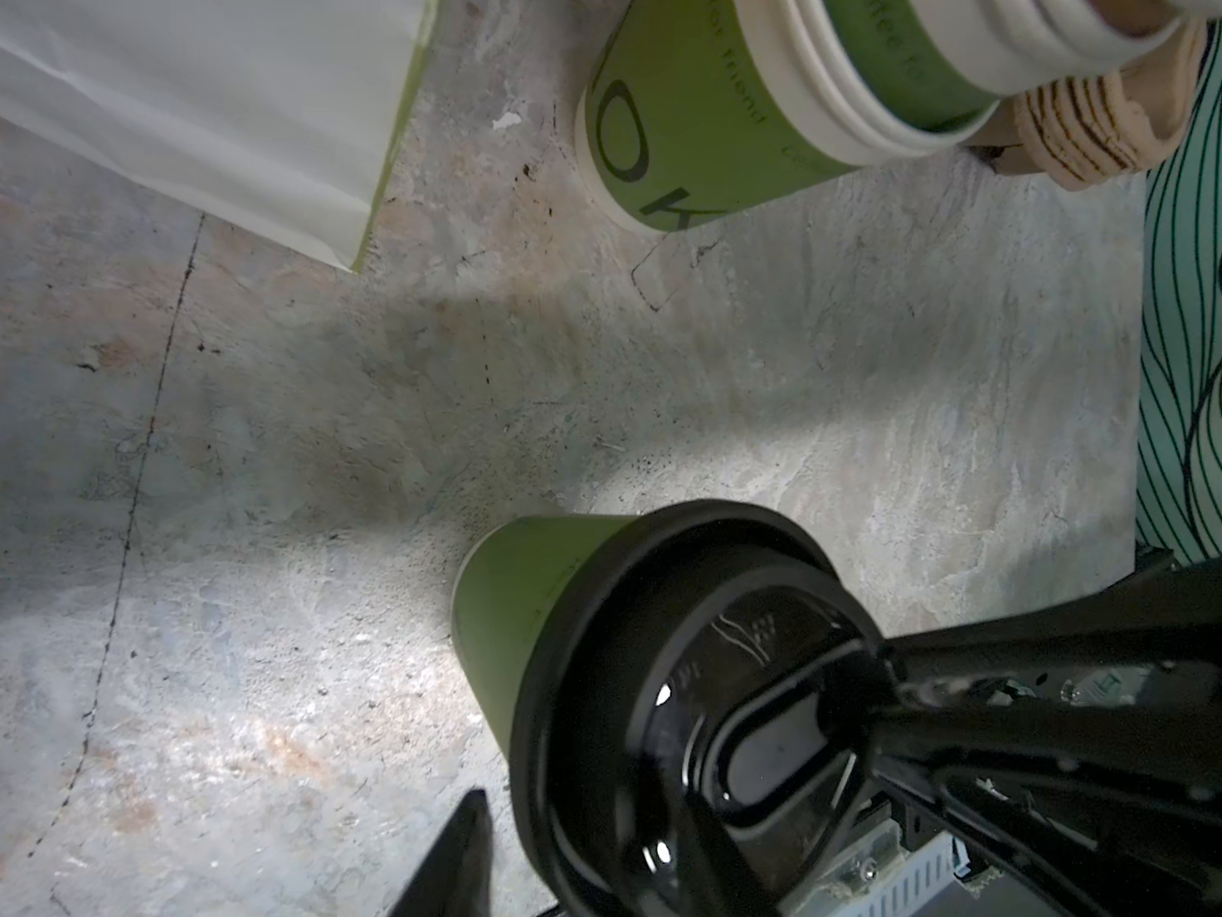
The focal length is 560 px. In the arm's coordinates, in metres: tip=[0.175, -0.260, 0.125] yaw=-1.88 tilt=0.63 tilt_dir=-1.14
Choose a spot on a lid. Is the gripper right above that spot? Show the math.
Lid: at (659, 641)
Going straight down, the gripper lands at: (584, 810)
Error right in the picture ≈ 0.014 m
Error up in the picture ≈ 0.025 m
Picture right, in the arm's axes = (cos(yaw), sin(yaw)) = (cos(-1.88), sin(-1.88)) = (-0.304, -0.953)
Picture up, in the arm's axes = (-sin(yaw), cos(yaw)) = (0.953, -0.304)
Move = error right × picture right + error up × picture up = 0.014 × (-0.304, -0.953) + 0.025 × (0.953, -0.304) = (0.020, -0.021) m
Goal = tip + move = (0.175, -0.260) + (0.020, -0.021) = (0.195, -0.281) m
Length of the move = √(0.020² + (-0.021)²) = 0.029 m
Lined up (within 0.02 m)? 0.029 ≥ 0.02, so no
